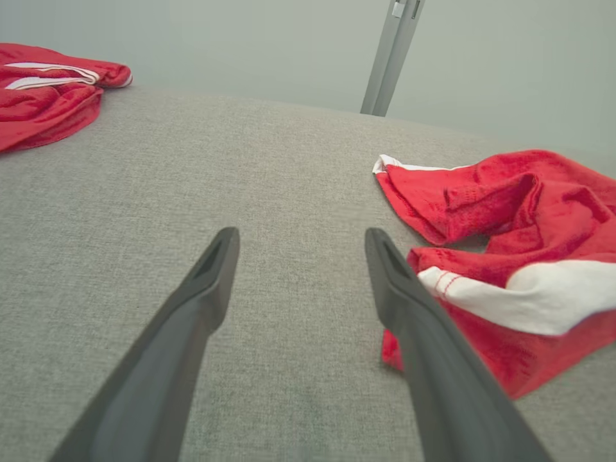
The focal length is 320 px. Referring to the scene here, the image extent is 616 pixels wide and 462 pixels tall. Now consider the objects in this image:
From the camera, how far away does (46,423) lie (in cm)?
12.8

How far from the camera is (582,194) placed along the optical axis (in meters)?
0.206

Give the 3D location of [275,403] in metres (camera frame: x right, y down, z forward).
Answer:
(-0.015, 0.083, 0.151)

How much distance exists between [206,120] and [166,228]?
17.0 cm

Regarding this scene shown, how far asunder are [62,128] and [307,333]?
278mm

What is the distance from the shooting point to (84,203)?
210 millimetres

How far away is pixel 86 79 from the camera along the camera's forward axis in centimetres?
31.8

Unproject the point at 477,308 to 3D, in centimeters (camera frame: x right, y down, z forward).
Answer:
(8.4, 3.9, 16.0)

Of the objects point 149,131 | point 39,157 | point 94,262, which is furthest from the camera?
point 149,131

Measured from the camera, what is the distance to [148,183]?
9.26 inches

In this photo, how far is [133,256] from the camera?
18.7cm

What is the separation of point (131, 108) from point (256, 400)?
0.328 meters

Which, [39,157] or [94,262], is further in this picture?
[39,157]

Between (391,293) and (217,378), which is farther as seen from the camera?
(217,378)

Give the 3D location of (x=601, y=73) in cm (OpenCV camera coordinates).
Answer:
(71.1, -38.1, 74.3)

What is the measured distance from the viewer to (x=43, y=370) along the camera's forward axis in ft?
0.457

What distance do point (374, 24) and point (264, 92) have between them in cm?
27.4

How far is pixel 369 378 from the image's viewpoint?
16.6cm

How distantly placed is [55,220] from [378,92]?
0.723m

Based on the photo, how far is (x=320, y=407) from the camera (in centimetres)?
15.4

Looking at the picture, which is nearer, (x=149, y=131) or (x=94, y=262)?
(x=94, y=262)

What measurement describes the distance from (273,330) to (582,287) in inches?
5.92

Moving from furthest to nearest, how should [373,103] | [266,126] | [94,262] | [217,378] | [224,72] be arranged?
1. [373,103]
2. [224,72]
3. [266,126]
4. [94,262]
5. [217,378]
